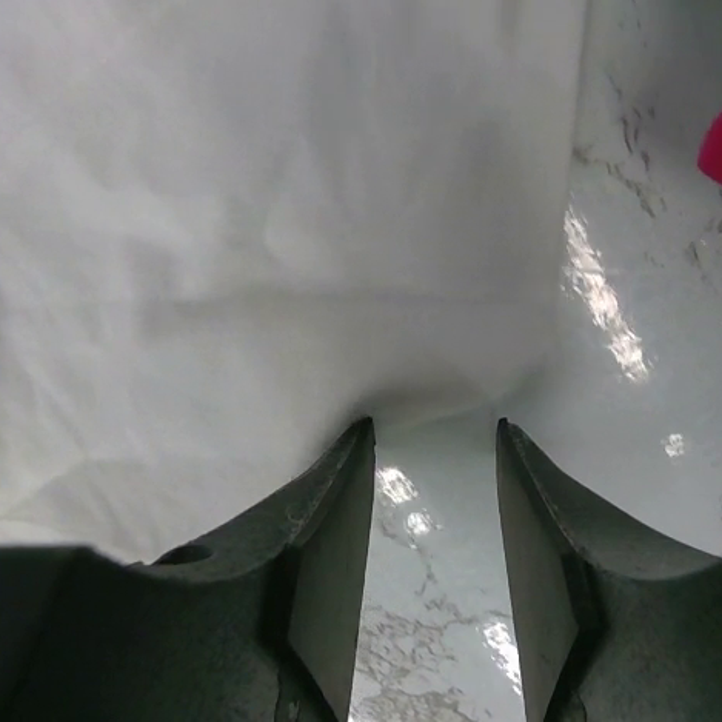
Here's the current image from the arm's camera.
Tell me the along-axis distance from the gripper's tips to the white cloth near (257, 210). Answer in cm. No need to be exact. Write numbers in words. Three centimetres.
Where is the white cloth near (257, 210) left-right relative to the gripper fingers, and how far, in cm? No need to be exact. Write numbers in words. Left four centimetres.
